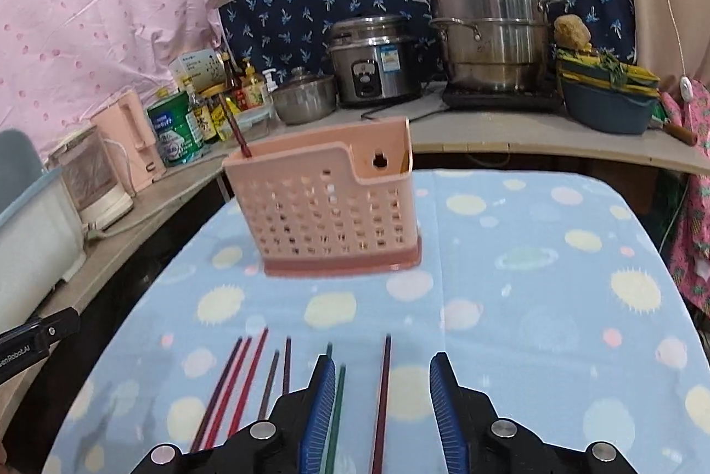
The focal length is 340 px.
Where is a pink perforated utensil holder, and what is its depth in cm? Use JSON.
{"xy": [326, 199], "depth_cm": 31.1}
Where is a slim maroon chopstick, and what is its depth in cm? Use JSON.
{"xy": [220, 384], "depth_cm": 27.5}
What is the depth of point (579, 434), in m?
0.20
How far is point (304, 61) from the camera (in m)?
1.05
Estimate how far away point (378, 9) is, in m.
0.84
